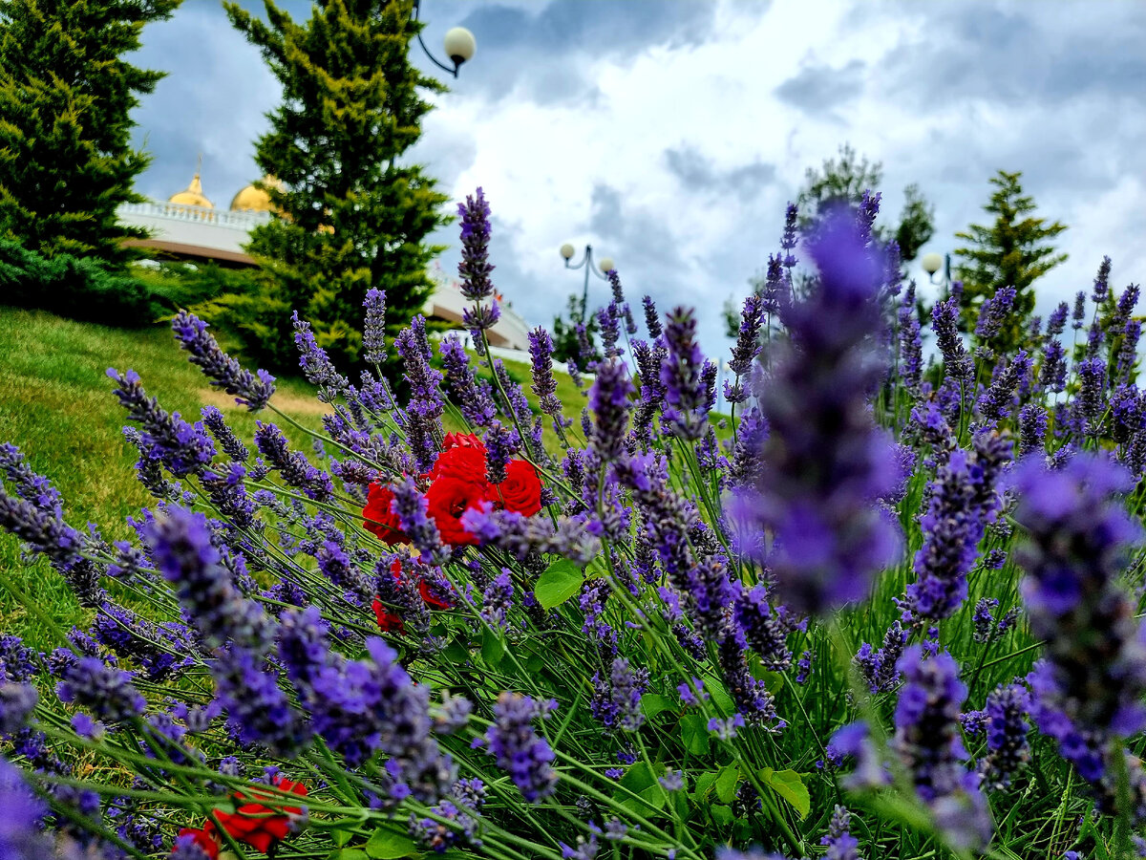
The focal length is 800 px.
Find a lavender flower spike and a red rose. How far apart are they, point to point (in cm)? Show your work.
Lavender flower spike: at (521, 745), depth: about 28.0 cm
Red rose: at (455, 504), depth: about 47.6 cm
Gap in the image plane: about 8.4 cm
Depth gap = 47.6 - 28.0 = 19.6 cm
Straight-line distance = sqrt(gap in the image plane^2 + depth gap^2) = sqrt(8.4^2 + 19.6^2) = 21.3 cm
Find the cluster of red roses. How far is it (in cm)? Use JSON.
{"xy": [449, 506], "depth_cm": 47.2}
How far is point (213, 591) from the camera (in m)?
0.25
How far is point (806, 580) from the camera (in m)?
0.20
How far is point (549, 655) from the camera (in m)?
0.51
